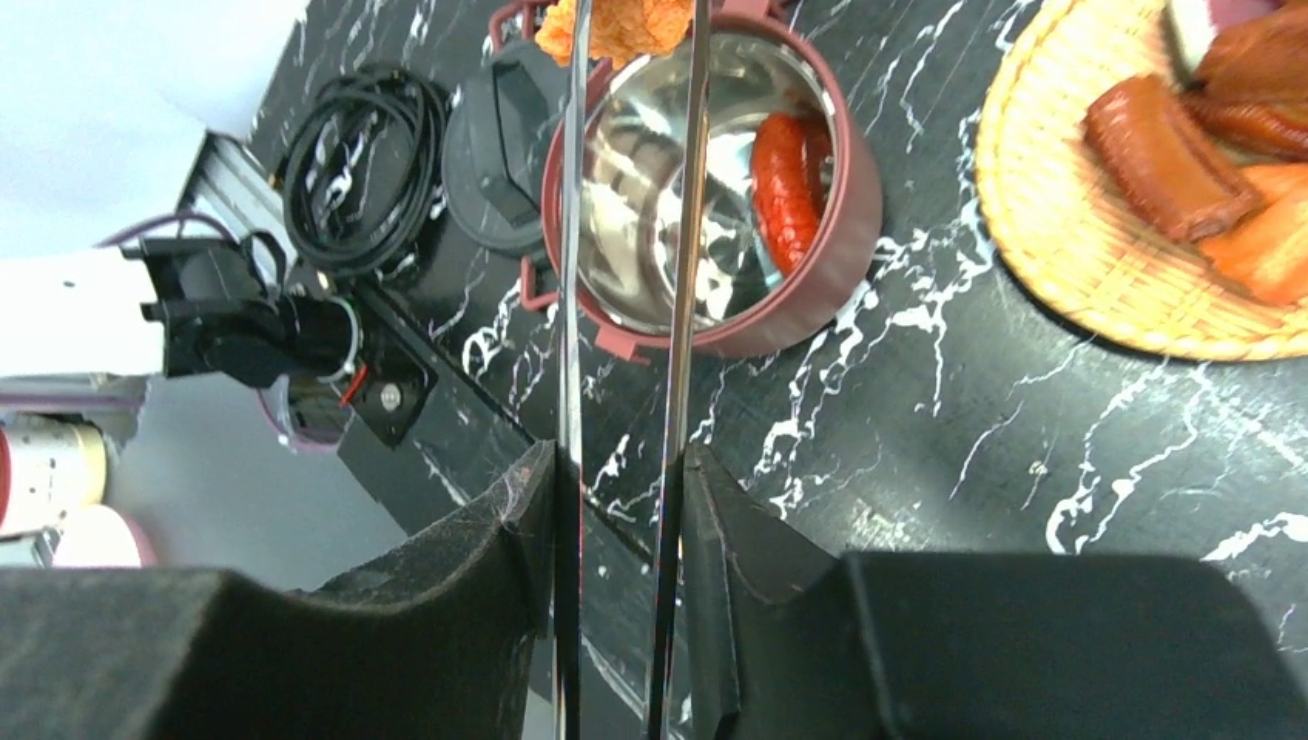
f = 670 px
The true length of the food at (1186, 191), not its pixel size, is 71 mm.
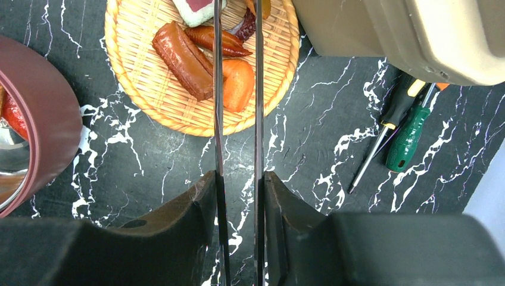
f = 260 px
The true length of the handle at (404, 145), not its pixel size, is 85 mm.
